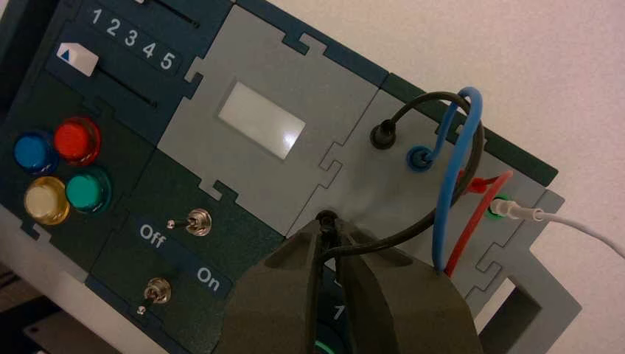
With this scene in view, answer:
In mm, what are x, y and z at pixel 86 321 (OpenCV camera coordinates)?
(-230, 151, 319)

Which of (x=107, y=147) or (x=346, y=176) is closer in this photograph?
(x=346, y=176)

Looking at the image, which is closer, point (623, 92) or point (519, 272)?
point (519, 272)

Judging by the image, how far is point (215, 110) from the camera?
19.1 centimetres

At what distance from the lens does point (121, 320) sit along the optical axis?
1.023ft

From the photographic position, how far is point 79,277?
0.702ft

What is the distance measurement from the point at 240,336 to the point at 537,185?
165 millimetres

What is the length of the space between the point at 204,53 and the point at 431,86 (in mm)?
173

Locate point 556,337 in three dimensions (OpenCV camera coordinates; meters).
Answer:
(0.128, 0.084, 0.161)

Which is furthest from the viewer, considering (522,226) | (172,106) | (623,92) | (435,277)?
(623,92)

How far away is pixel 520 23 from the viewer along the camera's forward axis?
0.781 feet

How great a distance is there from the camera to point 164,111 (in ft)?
0.646

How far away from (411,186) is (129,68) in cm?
18.9

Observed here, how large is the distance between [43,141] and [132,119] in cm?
6.6

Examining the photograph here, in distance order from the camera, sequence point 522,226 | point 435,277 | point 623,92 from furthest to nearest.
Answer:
point 623,92 > point 522,226 > point 435,277

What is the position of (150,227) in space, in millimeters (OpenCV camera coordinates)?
(-103, 34, 202)

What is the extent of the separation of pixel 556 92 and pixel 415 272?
0.238 metres

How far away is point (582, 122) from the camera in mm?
234

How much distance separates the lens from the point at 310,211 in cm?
18.2

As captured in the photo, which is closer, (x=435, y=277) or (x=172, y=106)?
(x=435, y=277)

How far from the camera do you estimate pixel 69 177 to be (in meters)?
0.211

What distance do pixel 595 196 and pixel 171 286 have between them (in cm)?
31.3

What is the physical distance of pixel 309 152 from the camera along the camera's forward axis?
0.595ft
